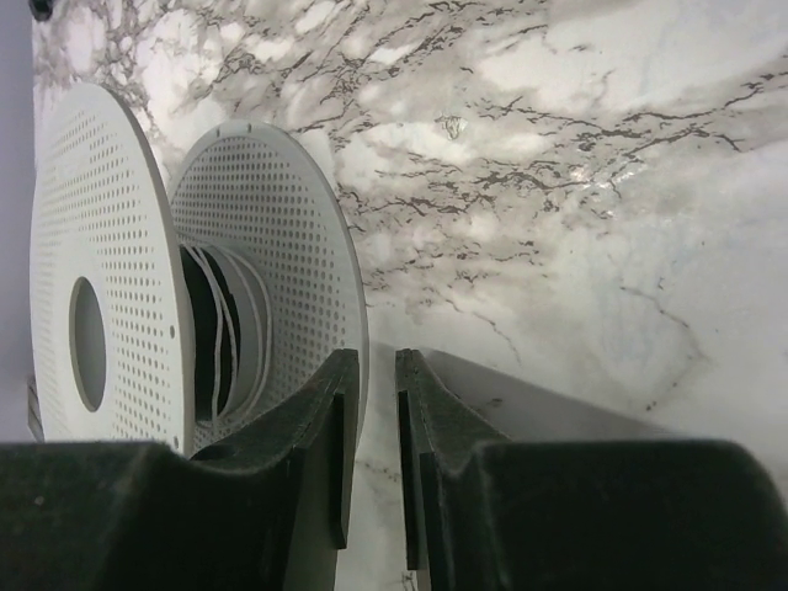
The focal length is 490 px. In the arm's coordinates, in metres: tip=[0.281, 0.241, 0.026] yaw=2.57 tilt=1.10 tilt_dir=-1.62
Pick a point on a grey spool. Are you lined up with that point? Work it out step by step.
Grey spool: at (250, 193)
Spot straight below the gripper: (388, 360)
Error right in the image ≈ -0.083 m
Error up in the image ≈ 0.067 m
Image right, in the arm's axes = (cos(yaw), sin(yaw)) = (cos(2.57), sin(2.57)) = (-0.841, 0.541)
Image up, in the arm's axes = (-sin(yaw), cos(yaw)) = (-0.541, -0.841)
Move = error right * image right + error up * image up = -0.083 * (-0.841, 0.541) + 0.067 * (-0.541, -0.841) = (0.034, -0.101) m
Goal = tip + move = (0.281, 0.241) + (0.034, -0.101) = (0.315, 0.140) m
Length of the move = sqrt(0.034^2 + (-0.101)^2) = 0.107 m
Lined up (within 0.02 m)? 0.107 >= 0.02, so no
